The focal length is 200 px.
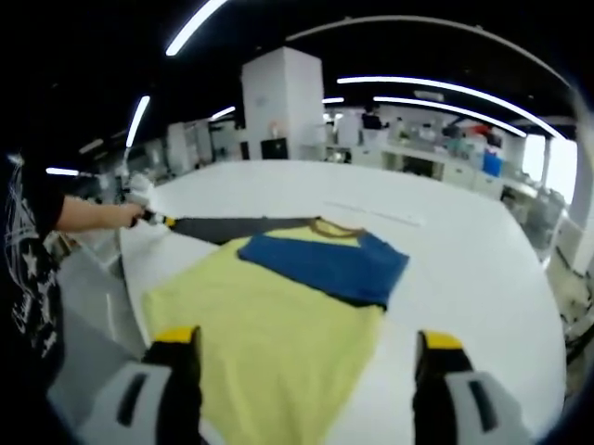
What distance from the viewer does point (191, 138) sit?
4528mm

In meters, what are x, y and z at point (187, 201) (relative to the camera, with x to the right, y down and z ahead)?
(-0.522, -0.177, 0.750)

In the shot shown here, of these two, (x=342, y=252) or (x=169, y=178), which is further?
(x=169, y=178)

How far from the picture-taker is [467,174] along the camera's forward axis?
1539mm

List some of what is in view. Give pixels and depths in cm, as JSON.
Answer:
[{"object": "white table", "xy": [464, 269], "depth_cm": 28.9}, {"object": "brown collar", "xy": [334, 225], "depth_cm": 44.9}, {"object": "thin pale strip", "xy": [371, 211], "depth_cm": 52.2}, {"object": "yellow shirt", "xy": [269, 315], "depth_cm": 25.3}]

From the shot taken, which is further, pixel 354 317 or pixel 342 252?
pixel 342 252

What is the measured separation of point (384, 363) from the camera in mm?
179

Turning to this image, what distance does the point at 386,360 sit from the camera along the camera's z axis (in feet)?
0.60

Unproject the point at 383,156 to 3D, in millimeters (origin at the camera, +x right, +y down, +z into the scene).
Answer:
(1003, -1082, 2173)

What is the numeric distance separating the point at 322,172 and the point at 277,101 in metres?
2.31

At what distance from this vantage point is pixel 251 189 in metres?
0.78

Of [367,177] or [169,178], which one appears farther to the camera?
[169,178]

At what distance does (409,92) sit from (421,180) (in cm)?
604.8

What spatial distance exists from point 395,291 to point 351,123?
2.50m

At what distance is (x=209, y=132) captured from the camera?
16.038 ft

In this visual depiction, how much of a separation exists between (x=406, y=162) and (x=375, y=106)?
12.340ft

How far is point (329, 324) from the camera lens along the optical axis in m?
0.24

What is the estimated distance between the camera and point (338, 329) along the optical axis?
227 mm
